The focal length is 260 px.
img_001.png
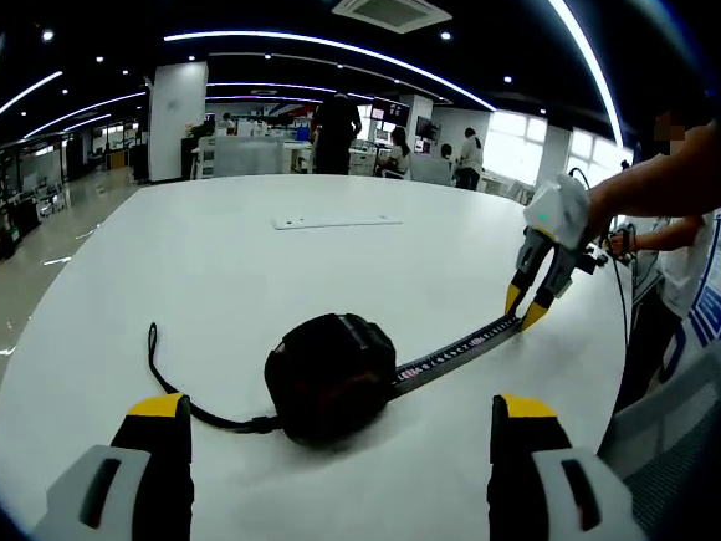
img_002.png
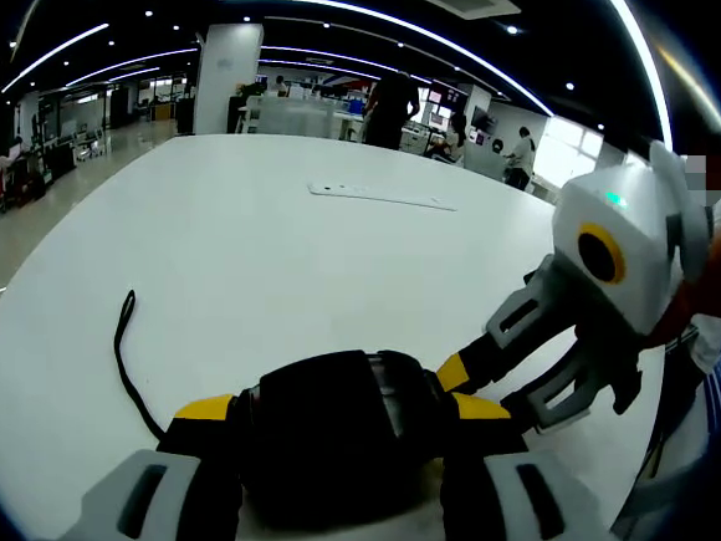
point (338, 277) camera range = 244 millimetres
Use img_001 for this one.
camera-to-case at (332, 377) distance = 127 millimetres
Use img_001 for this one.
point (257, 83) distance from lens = 4751 millimetres
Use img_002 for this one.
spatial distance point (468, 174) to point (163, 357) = 1154 millimetres
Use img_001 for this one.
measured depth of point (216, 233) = 423 millimetres
